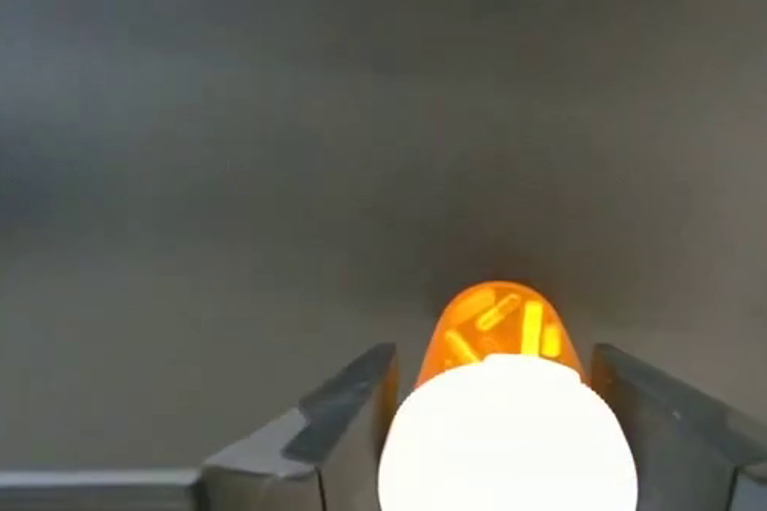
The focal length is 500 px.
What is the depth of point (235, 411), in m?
0.166
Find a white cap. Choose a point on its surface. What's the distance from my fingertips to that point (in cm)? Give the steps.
Where the fingertips would meet: at (495, 365), depth ~ 11.0 cm
White cap: at (508, 472), depth ~ 8.8 cm
Ahead = object depth - fingertip depth = 8.8 - 11.0 = -2.2 cm
Right of the fingertips ~ 0.0 cm
Down from the fingertips ~ 1.6 cm
Total distance = sqrt(ahead**2 + right**2 + down**2) = sqrt((-2.2)**2 + 0.0**2 + 1.6**2) = 2.7 cm
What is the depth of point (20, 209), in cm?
15.3
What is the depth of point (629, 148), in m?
0.132
